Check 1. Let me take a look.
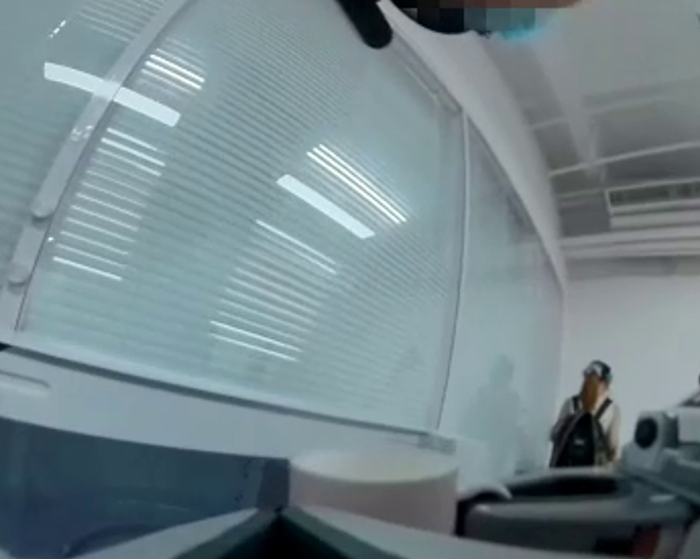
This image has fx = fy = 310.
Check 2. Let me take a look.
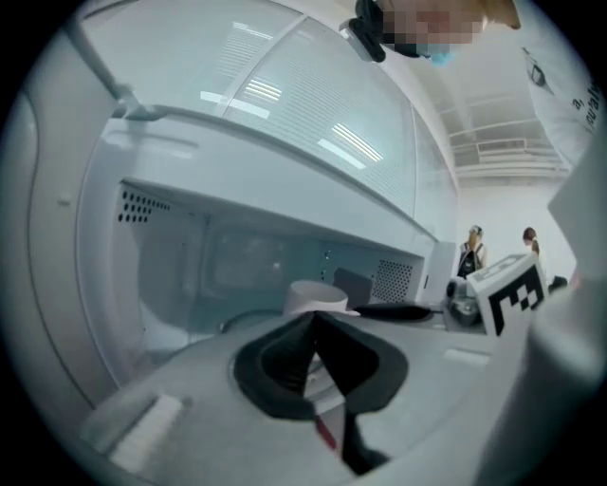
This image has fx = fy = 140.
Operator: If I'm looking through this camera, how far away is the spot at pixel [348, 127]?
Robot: 19.9 in
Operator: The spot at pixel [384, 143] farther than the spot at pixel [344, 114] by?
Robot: 5.3 in
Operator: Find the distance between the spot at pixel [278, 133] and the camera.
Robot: 14.9 in
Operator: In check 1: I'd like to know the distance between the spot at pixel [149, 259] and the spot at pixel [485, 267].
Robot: 49.7 in
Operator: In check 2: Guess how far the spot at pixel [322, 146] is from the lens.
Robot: 18.0 in
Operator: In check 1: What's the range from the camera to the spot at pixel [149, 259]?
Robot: 16.3 in
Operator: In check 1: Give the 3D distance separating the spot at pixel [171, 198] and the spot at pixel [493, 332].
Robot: 51.5 in
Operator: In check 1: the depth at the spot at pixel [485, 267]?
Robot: 52.4 in
